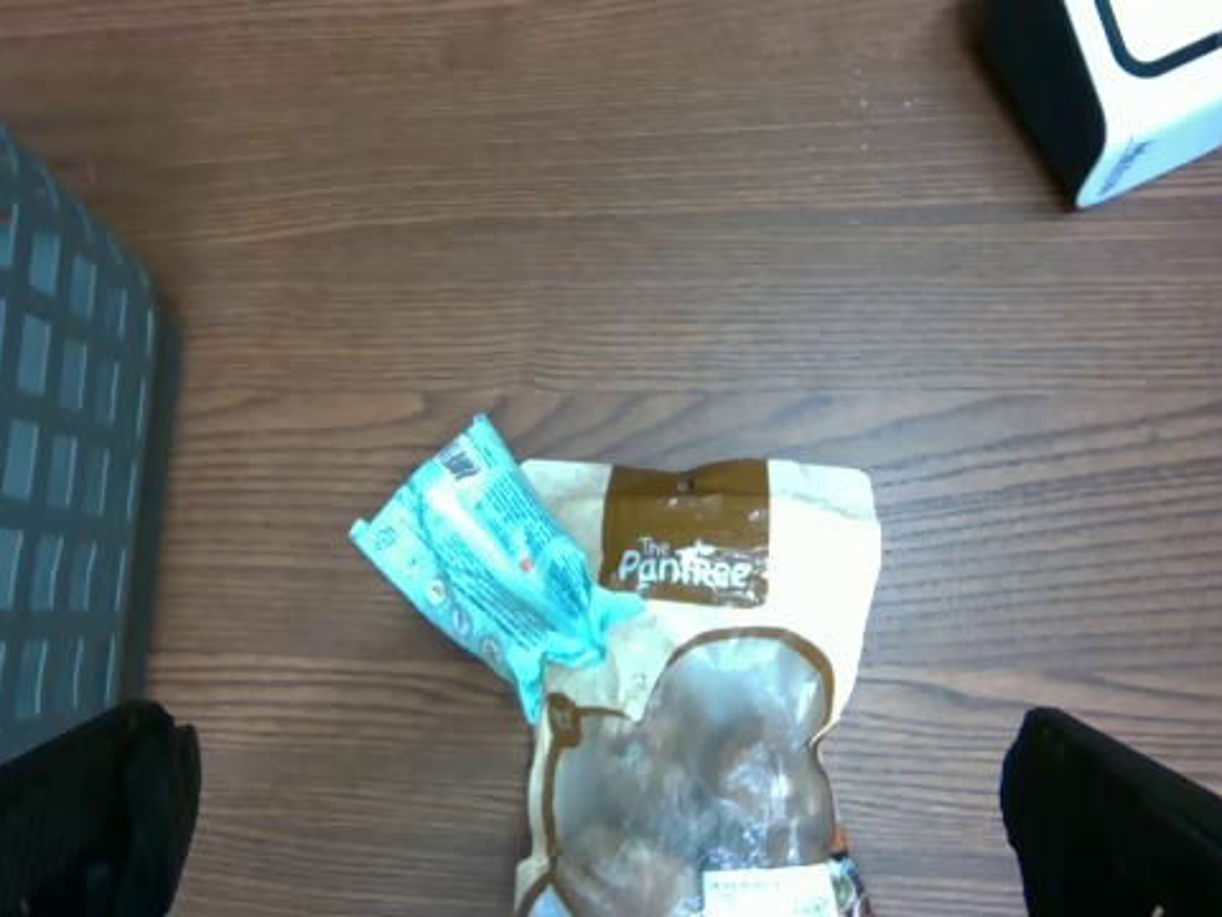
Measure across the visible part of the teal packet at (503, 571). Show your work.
Real size ≈ 6.4 cm
Endpoints: (440, 628), (557, 525)
Apparent size = √((557 − 440)² + (628 − 525)²) = 156 px
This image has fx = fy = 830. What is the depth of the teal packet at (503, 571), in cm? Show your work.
Depth = focal length × real size ÷ apparent size = 830 × 6.4 ÷ 156 = 34.1 cm
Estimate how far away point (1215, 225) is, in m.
0.37
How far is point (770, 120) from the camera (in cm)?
40.0
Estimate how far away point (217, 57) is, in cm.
43.7
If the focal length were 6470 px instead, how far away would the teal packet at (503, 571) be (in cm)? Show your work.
Depth = focal length × real size ÷ apparent size = 6470 × 6.4 ÷ 156 = 265.4 cm
